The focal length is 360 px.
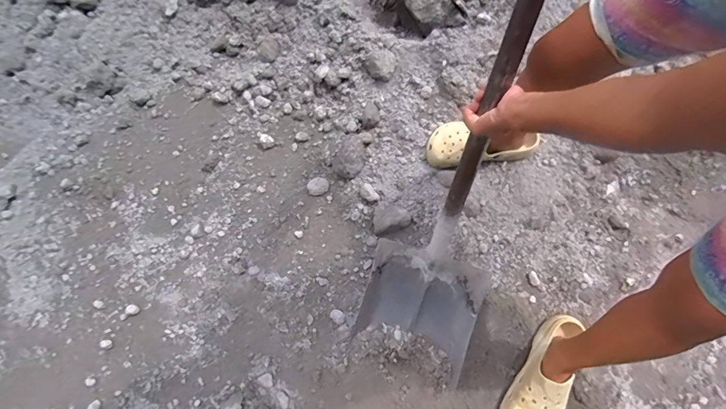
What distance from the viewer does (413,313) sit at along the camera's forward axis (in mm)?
783

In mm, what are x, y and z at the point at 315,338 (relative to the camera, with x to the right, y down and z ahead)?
(-105, 293, 798)

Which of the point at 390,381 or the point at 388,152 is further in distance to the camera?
the point at 388,152

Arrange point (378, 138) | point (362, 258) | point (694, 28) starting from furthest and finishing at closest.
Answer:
point (378, 138) > point (362, 258) > point (694, 28)

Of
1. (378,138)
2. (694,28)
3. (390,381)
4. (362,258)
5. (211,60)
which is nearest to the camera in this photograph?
(694,28)

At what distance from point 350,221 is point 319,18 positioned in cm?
53.3

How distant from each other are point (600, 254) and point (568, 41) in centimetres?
58.7

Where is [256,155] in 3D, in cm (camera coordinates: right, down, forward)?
(-27.7, -12.7, 94.4)

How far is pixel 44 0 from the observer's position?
3.347ft

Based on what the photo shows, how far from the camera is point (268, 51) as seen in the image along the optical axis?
38.29 inches

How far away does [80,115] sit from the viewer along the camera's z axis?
3.243 feet

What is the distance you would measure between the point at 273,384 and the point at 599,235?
84.3 cm

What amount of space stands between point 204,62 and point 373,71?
1.622 ft

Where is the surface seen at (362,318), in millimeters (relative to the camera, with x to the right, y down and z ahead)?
(-2, 246, 787)

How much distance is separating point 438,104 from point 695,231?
29.04 inches

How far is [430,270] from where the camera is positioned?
28.89 inches

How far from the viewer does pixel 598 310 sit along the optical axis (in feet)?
2.75

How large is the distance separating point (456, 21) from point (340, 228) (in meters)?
0.58

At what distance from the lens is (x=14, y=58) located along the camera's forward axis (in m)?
0.97

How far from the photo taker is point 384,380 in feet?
2.51

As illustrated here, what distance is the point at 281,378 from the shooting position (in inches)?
30.28

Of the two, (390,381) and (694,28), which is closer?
(694,28)

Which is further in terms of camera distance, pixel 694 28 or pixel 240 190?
pixel 240 190
